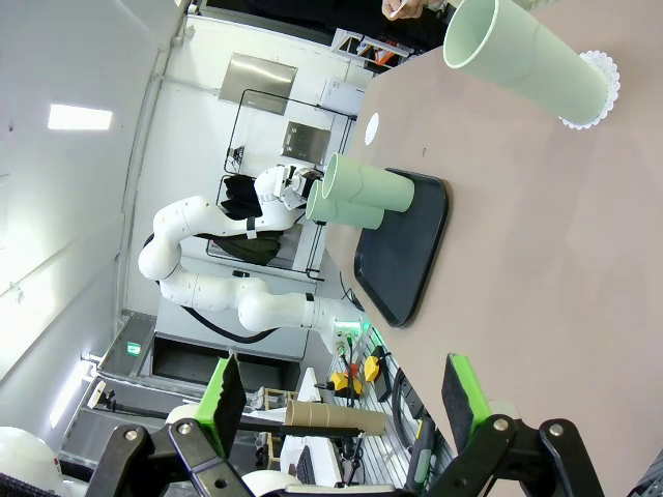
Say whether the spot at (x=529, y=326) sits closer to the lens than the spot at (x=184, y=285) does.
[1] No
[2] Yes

2

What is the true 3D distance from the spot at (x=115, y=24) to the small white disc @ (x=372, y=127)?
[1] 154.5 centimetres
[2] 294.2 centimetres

2

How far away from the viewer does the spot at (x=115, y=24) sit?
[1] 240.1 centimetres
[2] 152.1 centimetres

1

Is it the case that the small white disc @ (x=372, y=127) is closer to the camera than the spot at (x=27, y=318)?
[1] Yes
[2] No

1

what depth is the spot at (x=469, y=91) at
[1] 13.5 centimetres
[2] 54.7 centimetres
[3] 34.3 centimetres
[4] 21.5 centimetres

2

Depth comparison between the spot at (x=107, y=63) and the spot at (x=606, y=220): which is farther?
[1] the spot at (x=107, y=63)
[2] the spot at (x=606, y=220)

1

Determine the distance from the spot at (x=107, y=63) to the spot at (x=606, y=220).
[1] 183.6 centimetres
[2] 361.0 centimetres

2

